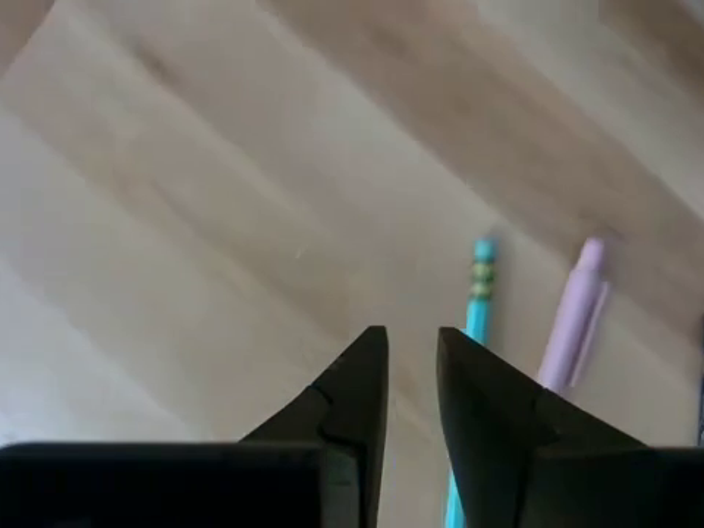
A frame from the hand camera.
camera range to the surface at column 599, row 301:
6.2 in
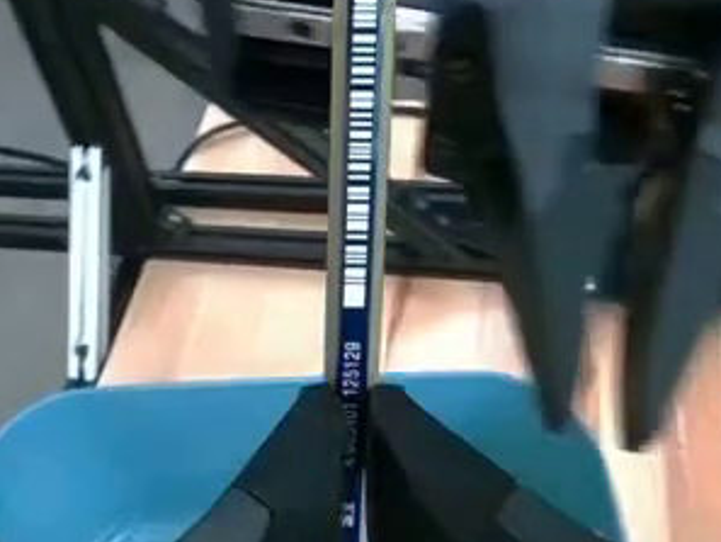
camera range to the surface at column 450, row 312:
21.0 in
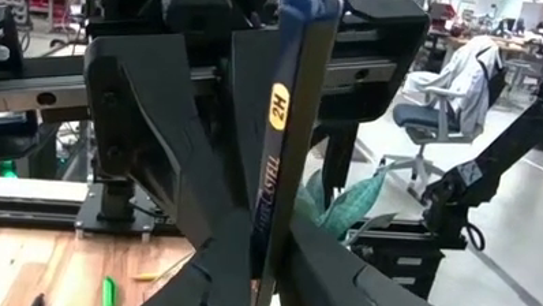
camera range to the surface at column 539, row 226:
126.8 in
